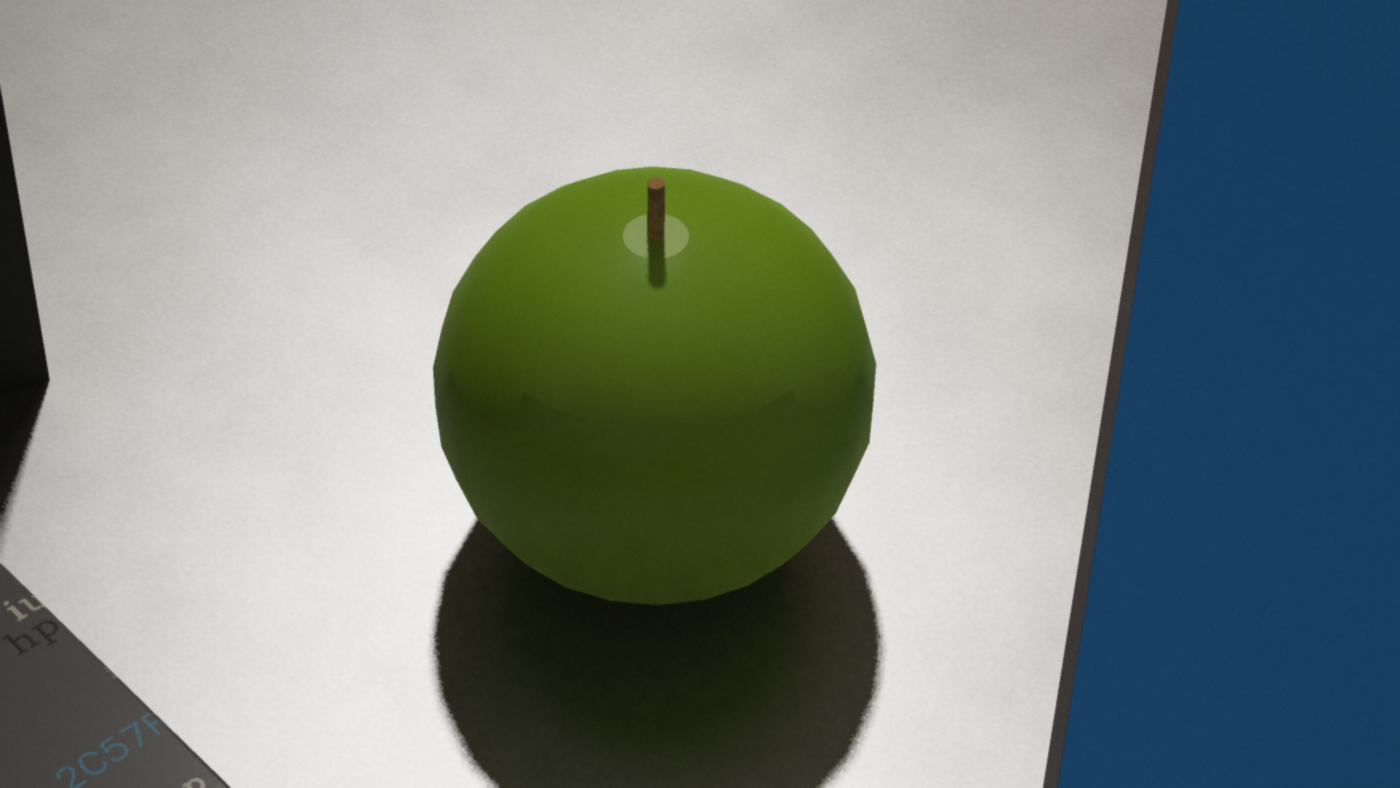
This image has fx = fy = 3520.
The point at (53, 639) and the point at (580, 214): which one is nearer to the camera? Answer: the point at (53, 639)
The point at (554, 471) and the point at (1378, 374): which one is nearer to the camera? Answer: the point at (554, 471)
Let me check the distance from the point at (554, 471) to the point at (580, 214). Answer: about 39 mm
What's the z-distance of the point at (727, 323) from the camera? Answer: about 497 mm
What's the distance to the point at (678, 211) from the camera position? Answer: about 508 mm
Give the depth of the point at (652, 527) relative to the camera. Answer: about 499 mm
